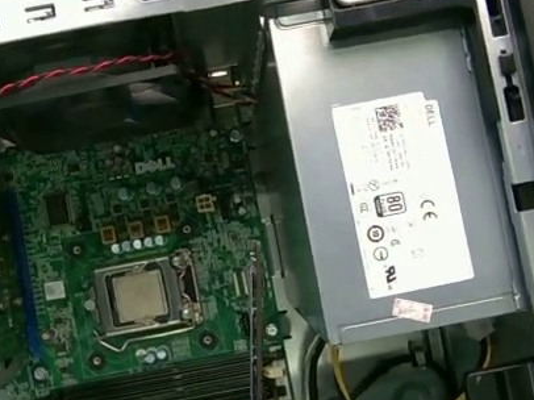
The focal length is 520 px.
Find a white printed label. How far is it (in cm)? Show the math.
Pixel: (391, 138)
Opposite edges: (383, 98), (422, 288)
Size in pixels = sqrt((422 - 383)^2 + (288 - 98)^2) = 194 px
True size: about 7.7 cm
Distance from the camera = focal length * true size / size in pixels = 520 * 7.7 / 194 = 20.6 cm
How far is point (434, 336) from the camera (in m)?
0.35
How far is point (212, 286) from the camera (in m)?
0.35
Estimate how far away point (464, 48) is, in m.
0.21
